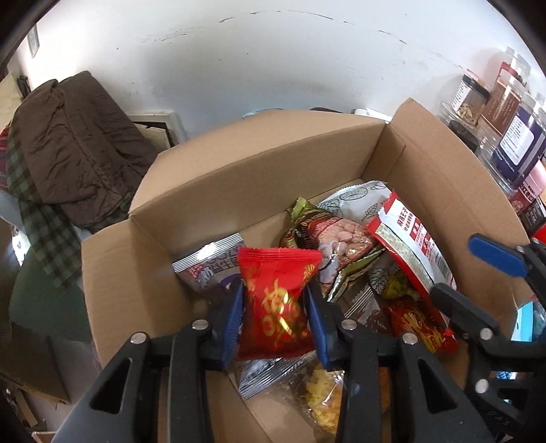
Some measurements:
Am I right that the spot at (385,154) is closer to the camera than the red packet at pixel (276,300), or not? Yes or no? No.
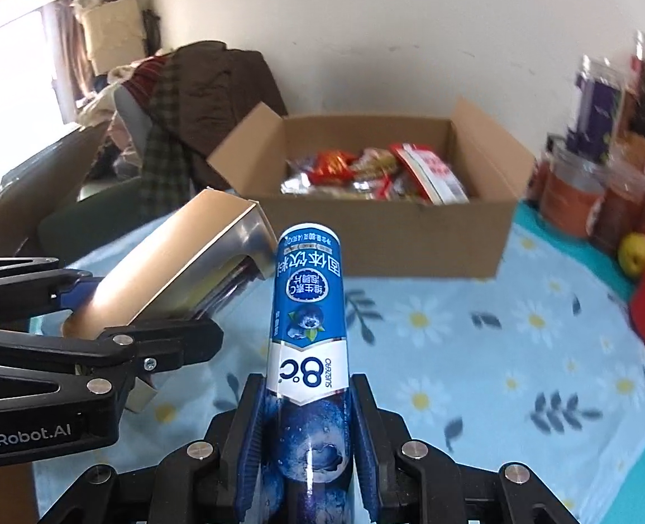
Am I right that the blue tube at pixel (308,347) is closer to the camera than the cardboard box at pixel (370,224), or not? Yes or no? Yes.
